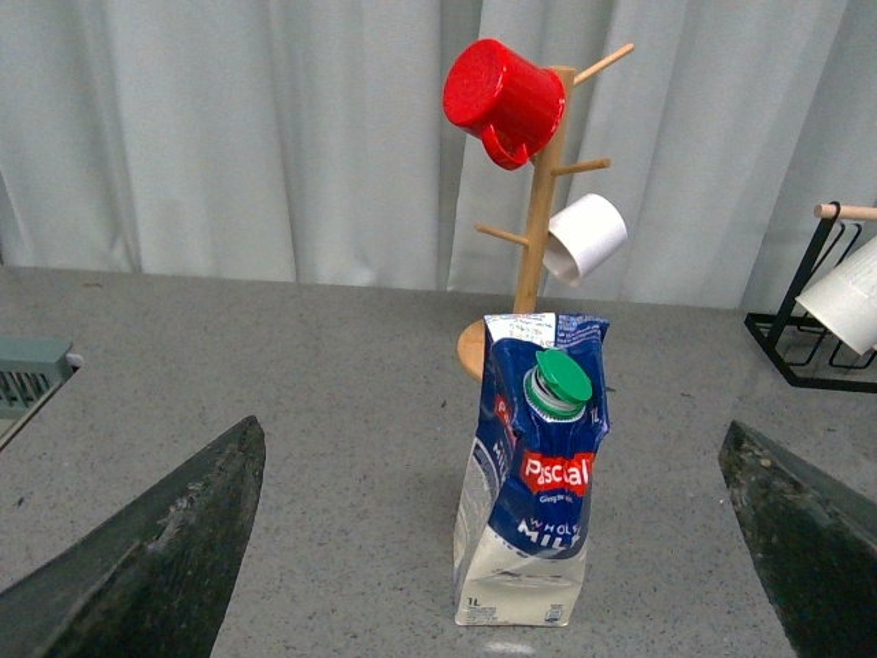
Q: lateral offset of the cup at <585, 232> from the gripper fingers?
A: Probably 13.0 cm right.
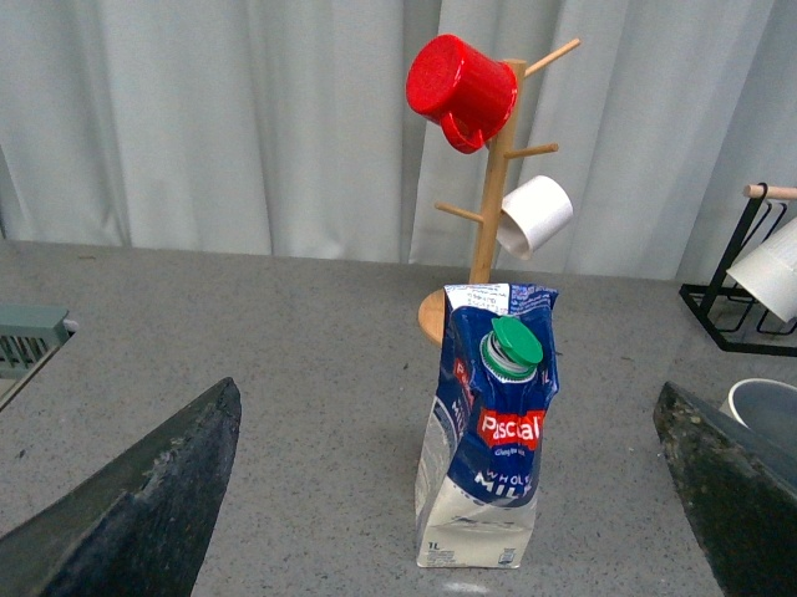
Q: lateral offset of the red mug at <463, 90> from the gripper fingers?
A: Probably 4.3 cm right.
